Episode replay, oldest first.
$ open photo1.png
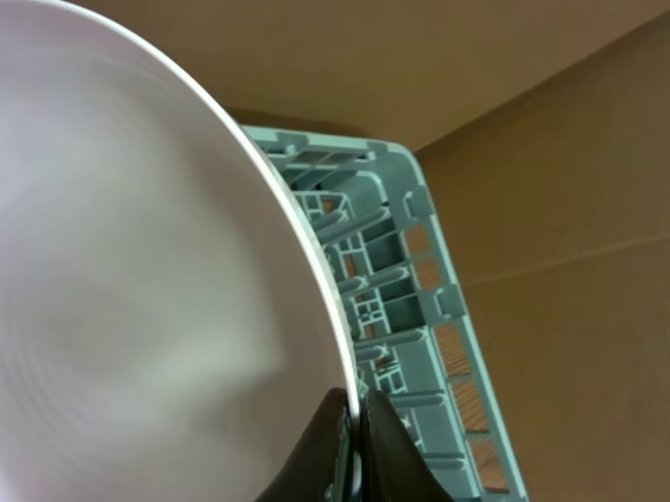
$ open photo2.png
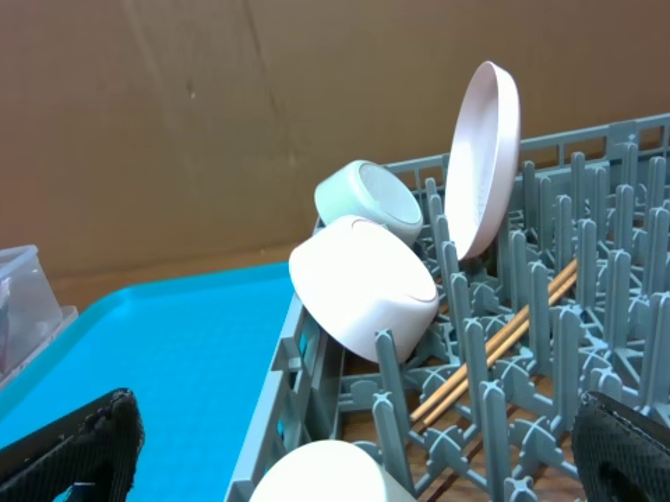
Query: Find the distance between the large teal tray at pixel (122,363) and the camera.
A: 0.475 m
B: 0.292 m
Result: A
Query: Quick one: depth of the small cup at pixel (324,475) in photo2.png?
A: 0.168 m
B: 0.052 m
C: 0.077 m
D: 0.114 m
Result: A
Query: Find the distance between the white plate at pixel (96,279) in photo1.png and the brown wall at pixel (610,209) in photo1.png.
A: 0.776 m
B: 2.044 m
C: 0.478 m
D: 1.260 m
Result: C
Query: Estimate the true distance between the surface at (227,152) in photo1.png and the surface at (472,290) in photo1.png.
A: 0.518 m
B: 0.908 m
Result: A
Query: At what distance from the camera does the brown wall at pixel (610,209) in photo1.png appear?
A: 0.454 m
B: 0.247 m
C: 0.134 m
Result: A
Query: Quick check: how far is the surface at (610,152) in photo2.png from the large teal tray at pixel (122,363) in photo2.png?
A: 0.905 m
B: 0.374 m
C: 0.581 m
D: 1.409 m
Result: C
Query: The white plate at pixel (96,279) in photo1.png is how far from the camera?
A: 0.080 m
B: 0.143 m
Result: B
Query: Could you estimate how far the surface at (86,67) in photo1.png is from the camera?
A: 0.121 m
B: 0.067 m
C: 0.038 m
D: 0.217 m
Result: A
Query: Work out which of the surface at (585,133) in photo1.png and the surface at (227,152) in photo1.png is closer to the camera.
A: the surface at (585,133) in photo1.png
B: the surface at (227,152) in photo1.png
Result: B
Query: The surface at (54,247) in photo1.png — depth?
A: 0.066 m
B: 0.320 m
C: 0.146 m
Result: C
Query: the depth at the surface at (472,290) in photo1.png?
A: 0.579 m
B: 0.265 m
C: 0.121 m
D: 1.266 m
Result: A
